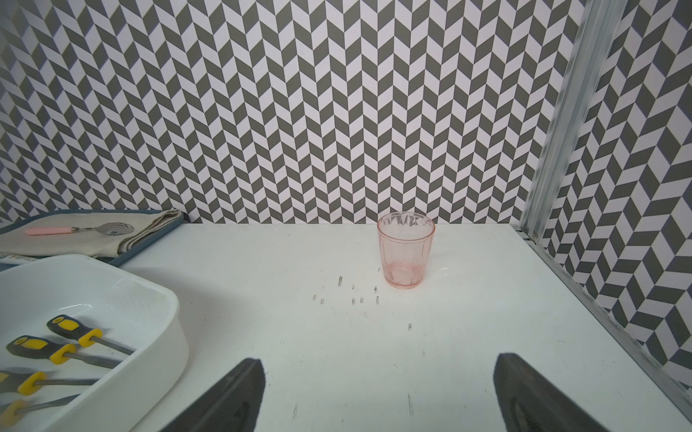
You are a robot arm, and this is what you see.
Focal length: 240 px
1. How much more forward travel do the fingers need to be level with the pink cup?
19.2 cm
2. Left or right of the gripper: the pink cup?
Right
